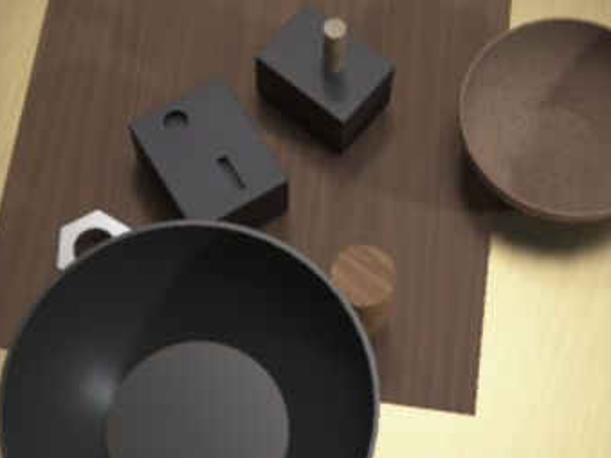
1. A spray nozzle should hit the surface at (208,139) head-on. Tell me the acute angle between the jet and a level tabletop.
90°.
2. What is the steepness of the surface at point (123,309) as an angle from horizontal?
51°.
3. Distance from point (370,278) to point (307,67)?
0.13 m.
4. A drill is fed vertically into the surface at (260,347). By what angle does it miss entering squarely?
40°.
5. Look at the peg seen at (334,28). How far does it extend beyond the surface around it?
0.04 m.
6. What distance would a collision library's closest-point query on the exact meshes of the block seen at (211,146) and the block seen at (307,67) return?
0.02 m.
